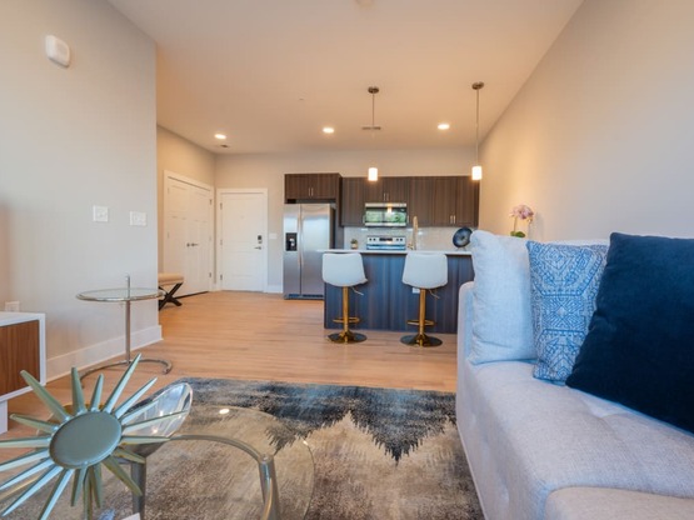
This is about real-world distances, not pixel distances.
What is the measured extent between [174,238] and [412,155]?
15.0ft

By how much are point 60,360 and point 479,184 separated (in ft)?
19.5

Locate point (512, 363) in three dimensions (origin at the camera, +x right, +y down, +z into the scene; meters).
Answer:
(0.63, 0.39, 1.21)

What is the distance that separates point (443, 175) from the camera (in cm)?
613

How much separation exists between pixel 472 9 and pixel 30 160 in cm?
336

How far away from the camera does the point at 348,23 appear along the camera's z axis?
2.81 metres

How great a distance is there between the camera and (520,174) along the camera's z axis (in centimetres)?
366

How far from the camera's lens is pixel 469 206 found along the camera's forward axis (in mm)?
5860

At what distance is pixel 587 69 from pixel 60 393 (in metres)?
4.24

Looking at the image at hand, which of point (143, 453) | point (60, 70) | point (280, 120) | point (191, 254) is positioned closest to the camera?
point (143, 453)

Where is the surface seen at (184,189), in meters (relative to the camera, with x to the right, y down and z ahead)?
(-2.90, -1.28, 6.06)

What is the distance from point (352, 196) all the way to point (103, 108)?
4086 mm

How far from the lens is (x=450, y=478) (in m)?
1.33

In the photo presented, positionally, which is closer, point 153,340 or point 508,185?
point 153,340

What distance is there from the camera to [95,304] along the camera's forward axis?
2.76 m

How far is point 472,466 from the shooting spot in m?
1.25

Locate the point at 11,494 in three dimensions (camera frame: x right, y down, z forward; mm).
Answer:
(-793, 558, 827)

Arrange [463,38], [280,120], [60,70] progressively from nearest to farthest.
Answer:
[60,70] → [463,38] → [280,120]

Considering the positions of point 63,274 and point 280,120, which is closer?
point 63,274

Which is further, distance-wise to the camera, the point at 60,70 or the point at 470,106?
the point at 470,106

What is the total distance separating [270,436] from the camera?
1037 mm

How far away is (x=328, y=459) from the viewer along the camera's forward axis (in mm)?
1464

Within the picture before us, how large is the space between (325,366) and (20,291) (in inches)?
81.9
